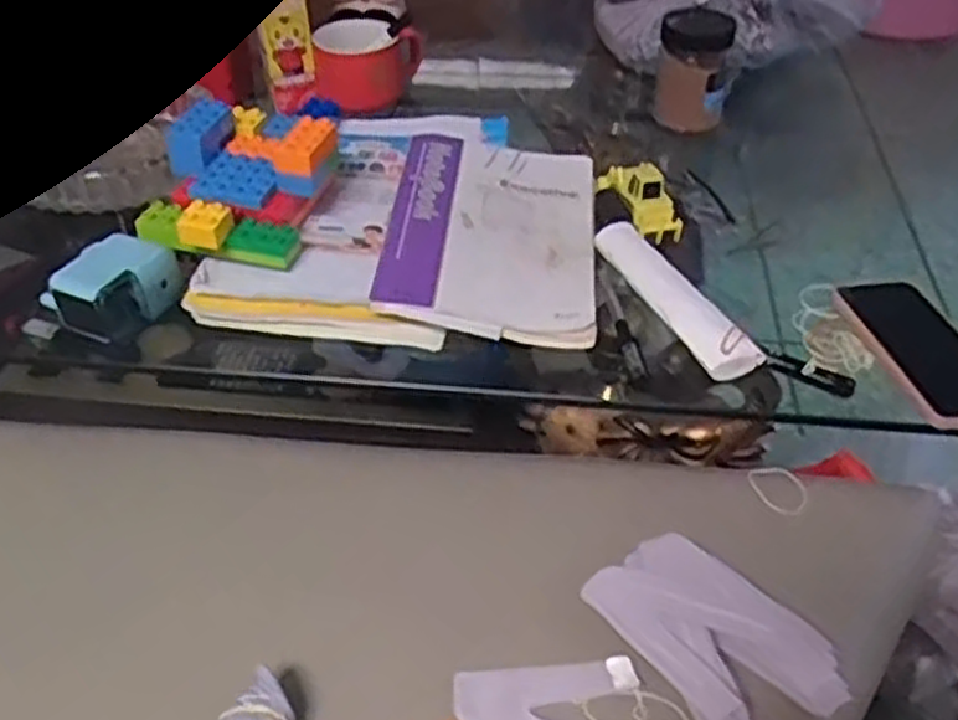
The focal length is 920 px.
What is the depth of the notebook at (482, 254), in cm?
81.7
